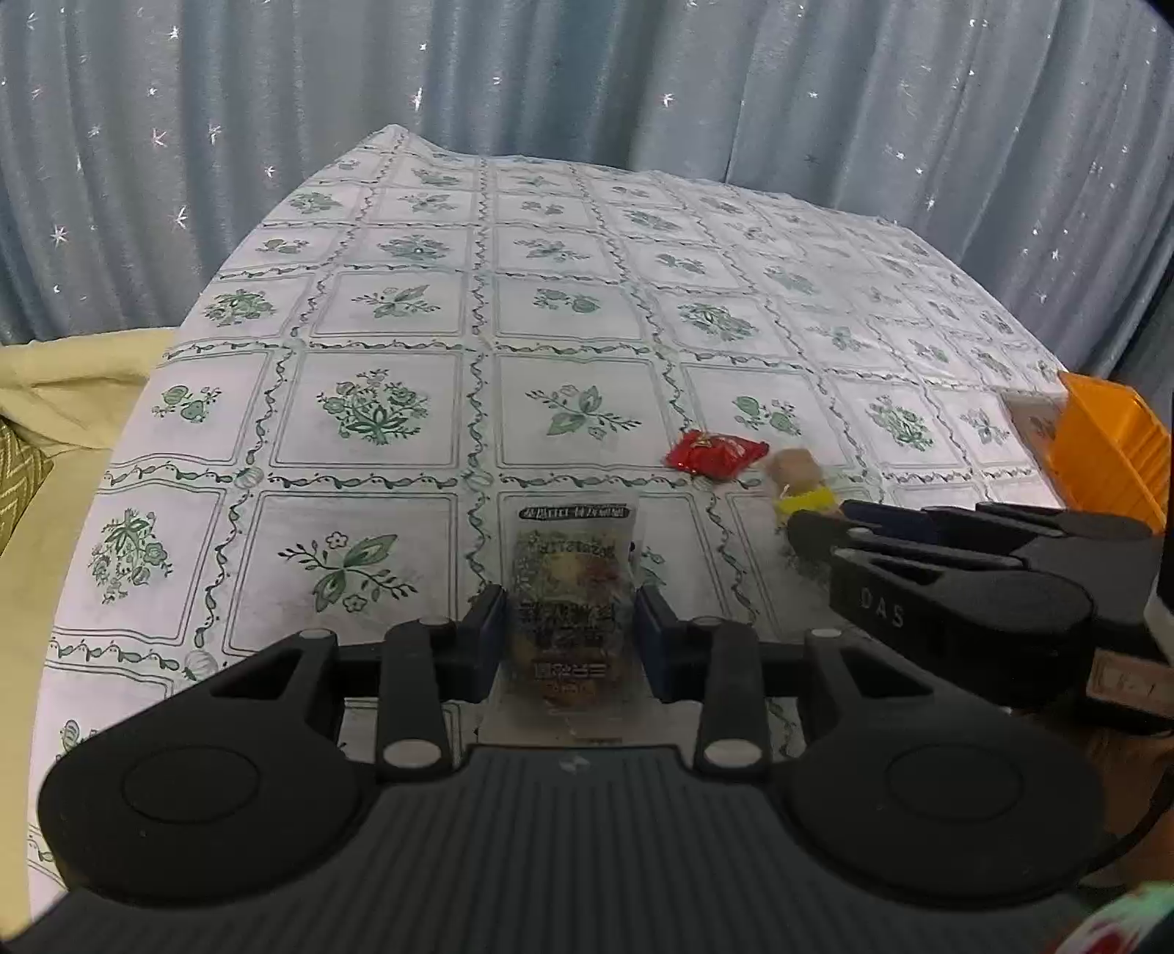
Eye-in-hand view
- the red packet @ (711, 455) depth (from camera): 0.242 meters
